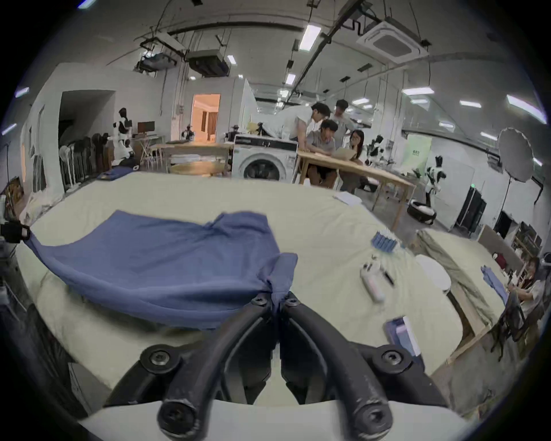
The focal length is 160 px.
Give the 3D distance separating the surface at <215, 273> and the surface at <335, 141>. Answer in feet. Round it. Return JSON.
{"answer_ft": 8}

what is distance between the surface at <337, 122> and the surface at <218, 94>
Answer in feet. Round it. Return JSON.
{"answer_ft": 17}

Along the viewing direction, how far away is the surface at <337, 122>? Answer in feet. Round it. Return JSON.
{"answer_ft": 7}

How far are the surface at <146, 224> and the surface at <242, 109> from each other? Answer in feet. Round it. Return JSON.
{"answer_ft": 22}

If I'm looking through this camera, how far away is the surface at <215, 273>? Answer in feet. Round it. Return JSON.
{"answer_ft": 1}

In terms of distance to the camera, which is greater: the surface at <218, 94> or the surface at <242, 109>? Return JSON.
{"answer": "surface at <242, 109>"}

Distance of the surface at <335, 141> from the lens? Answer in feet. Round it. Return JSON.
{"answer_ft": 7}

